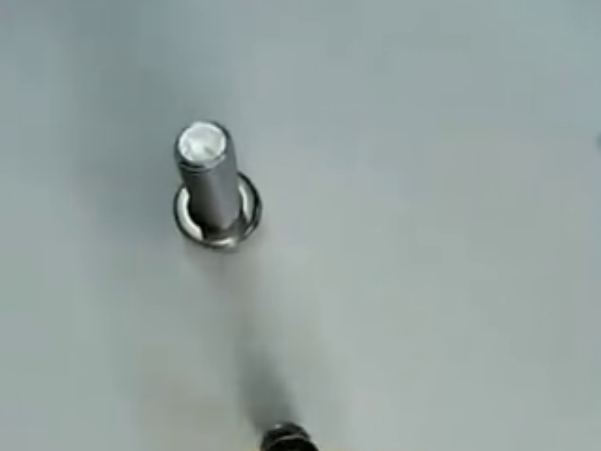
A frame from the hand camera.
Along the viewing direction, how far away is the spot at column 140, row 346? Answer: It's roughly 6.2 in from the lens.
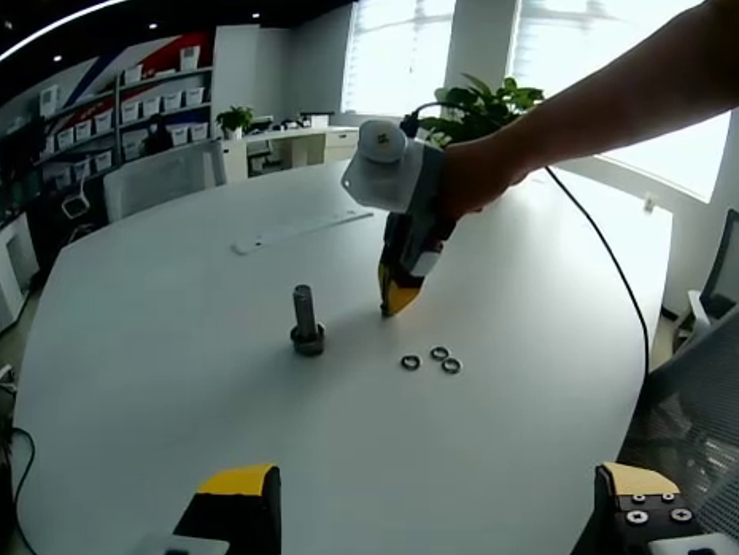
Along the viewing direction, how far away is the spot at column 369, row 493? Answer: It's roughly 7.9 in from the lens.
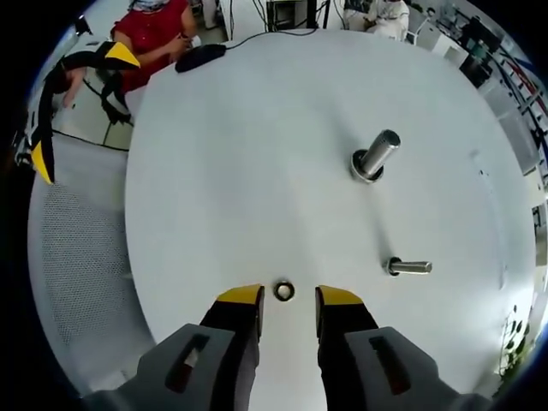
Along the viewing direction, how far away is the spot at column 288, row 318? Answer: It's roughly 5.8 in from the lens.
